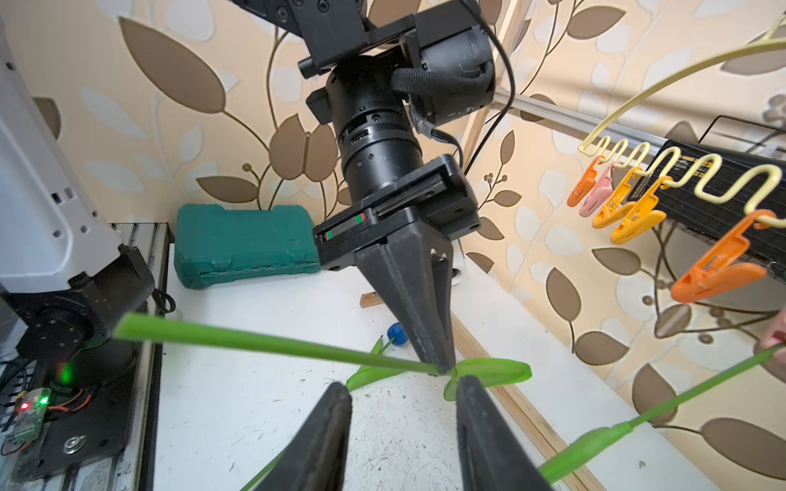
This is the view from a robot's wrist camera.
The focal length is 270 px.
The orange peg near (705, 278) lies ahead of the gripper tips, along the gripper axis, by 0.114 m.
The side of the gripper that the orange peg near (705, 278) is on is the right.
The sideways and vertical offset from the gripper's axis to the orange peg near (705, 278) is 0.232 m right and 0.030 m down.
